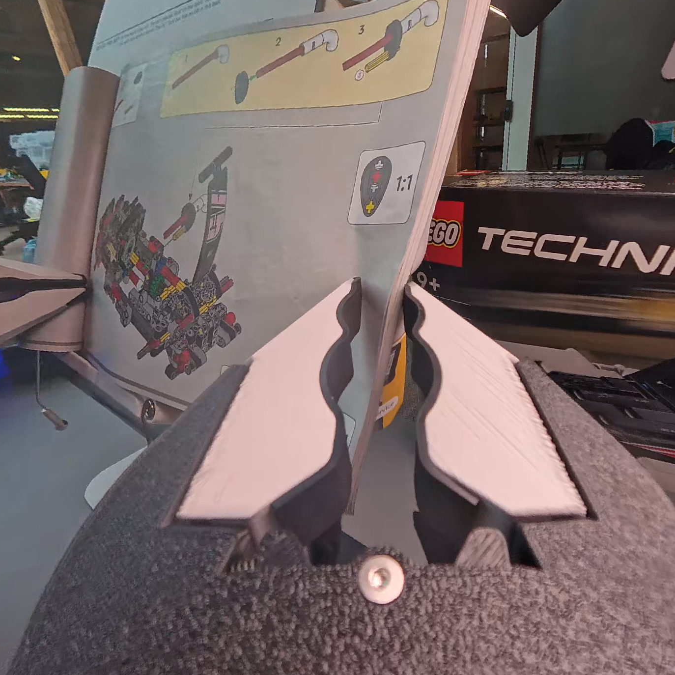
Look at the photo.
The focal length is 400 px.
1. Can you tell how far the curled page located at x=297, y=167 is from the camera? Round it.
about 0.17 meters
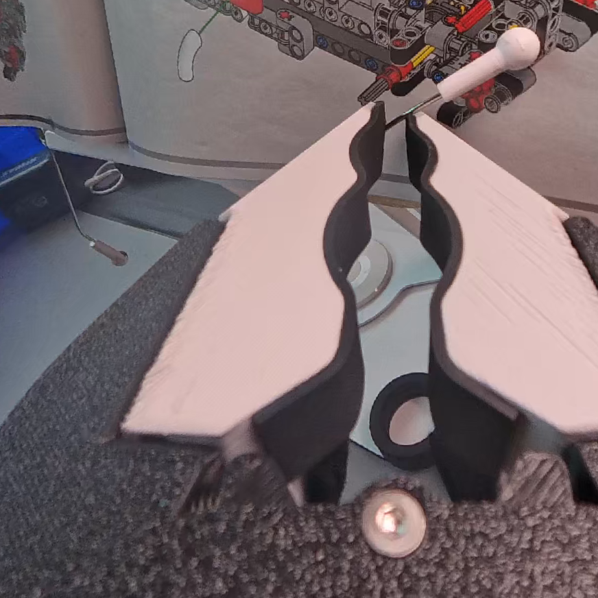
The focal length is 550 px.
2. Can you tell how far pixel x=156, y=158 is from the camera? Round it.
about 0.22 meters
